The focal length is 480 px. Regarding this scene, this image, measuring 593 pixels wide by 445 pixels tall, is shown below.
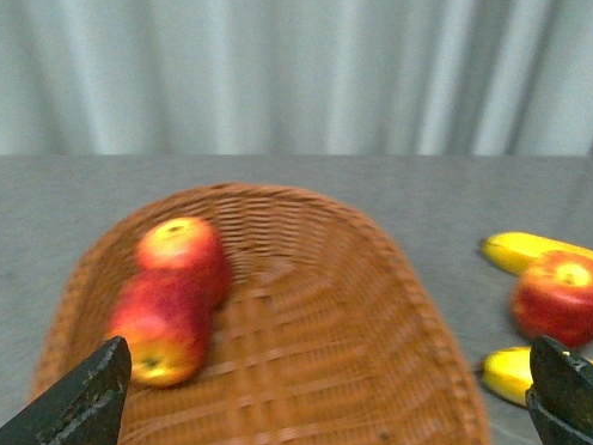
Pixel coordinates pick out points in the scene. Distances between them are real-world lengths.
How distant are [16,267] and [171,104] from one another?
0.29 meters

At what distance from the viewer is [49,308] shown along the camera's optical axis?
38.6 cm

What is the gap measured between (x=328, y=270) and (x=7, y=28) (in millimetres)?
482

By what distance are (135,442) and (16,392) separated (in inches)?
4.17

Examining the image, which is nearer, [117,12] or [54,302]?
[54,302]

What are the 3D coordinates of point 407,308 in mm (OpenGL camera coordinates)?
(73, -57, -317)

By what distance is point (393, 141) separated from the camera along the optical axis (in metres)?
0.66

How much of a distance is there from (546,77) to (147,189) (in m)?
0.52

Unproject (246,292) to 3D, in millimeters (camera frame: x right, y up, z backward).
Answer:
(-41, -57, -387)

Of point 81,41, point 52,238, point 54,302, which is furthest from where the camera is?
point 81,41

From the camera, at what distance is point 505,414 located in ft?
1.04

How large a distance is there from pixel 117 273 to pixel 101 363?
0.935 ft

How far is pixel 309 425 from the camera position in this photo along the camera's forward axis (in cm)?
29.4

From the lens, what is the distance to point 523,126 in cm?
65.7

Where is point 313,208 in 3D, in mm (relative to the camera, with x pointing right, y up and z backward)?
(14, 11, -405)

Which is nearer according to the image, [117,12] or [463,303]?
[463,303]

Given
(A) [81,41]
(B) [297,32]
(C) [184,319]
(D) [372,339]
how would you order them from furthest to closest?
(B) [297,32]
(A) [81,41]
(D) [372,339]
(C) [184,319]

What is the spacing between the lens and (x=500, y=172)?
1.968 feet

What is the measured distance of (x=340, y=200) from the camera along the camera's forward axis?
538 millimetres

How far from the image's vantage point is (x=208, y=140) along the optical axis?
63.2 centimetres

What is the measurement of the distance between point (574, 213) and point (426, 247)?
0.621 ft

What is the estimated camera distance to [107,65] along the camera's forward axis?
56.1 centimetres

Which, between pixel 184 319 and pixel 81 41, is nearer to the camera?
pixel 184 319
